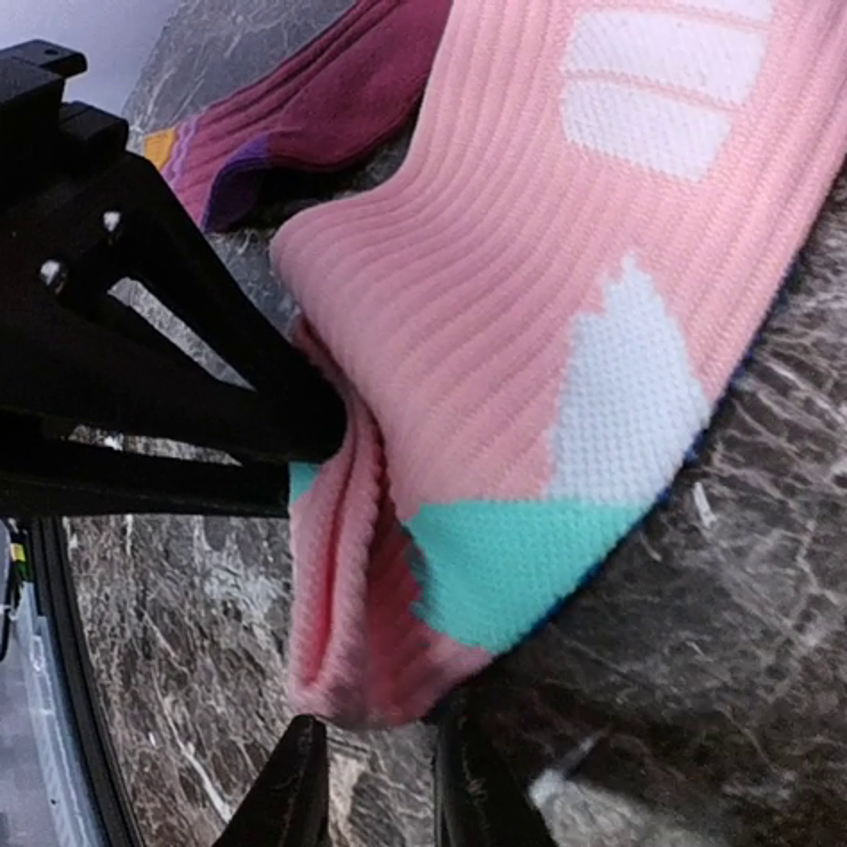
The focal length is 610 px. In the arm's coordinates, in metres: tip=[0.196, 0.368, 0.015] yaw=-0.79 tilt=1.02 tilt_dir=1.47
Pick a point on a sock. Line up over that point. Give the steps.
Sock: at (535, 311)
Spot straight below the gripper: (386, 741)
Offset right in the image ≈ 0.032 m
Offset up in the image ≈ 0.066 m
Image right, in the arm's axes = (cos(yaw), sin(yaw)) = (cos(-0.79), sin(-0.79)) = (0.704, -0.710)
Image up, in the arm's axes = (-sin(yaw), cos(yaw)) = (0.710, 0.704)
Move = offset right · image right + offset up · image up = 0.032 · (0.704, -0.710) + 0.066 · (0.710, 0.704) = (0.069, 0.024) m
New position = tip + move = (0.196, 0.368) + (0.069, 0.024) = (0.265, 0.392) m
Distance to move = √(0.069² + 0.024²) = 0.073 m
Lined up to begin with (within 0.02 m)? 0.073 ≥ 0.02, so no
